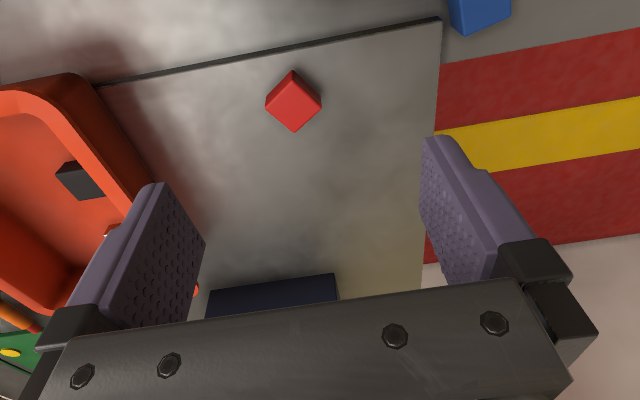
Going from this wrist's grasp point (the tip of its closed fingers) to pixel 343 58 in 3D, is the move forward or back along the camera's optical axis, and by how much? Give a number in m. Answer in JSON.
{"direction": "forward", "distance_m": 0.097}

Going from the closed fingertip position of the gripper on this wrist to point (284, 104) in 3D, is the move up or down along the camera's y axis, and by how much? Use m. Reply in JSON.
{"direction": "up", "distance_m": 0.065}

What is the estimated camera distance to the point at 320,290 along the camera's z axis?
0.386 m

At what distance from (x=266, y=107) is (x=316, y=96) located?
1.45 inches

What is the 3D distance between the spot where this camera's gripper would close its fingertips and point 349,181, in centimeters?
17.8

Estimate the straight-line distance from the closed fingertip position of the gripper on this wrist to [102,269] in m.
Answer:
0.070

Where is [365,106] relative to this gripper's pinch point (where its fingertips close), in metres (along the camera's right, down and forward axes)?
(0.043, -0.072, 0.123)

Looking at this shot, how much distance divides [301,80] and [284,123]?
3.2 centimetres

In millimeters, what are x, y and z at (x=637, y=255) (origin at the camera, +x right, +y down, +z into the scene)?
(1652, 289, 1695)

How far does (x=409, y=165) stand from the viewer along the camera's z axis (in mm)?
296

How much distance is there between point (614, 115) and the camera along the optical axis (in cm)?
125.8

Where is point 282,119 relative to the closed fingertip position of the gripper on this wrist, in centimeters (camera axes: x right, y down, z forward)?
(-2.0, -5.7, 10.4)

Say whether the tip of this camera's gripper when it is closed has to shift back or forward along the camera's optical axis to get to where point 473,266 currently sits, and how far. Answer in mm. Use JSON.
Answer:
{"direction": "back", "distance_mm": 46}

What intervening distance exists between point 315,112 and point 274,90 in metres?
0.033

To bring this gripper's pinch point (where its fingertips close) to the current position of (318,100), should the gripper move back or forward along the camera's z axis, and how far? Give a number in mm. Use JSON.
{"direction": "forward", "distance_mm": 102}

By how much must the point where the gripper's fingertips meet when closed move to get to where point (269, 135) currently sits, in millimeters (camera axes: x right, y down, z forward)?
(-34, -51, 135)

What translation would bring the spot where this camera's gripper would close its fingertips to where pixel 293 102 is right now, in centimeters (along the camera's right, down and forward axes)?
(-1.1, -6.7, 9.6)

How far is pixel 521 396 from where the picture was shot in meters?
0.052

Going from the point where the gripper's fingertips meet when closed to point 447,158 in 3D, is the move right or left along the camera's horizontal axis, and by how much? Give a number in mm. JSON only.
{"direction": "right", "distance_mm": 48}

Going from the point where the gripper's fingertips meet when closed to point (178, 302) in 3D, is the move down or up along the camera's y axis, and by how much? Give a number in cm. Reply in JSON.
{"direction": "down", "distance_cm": 3.8}
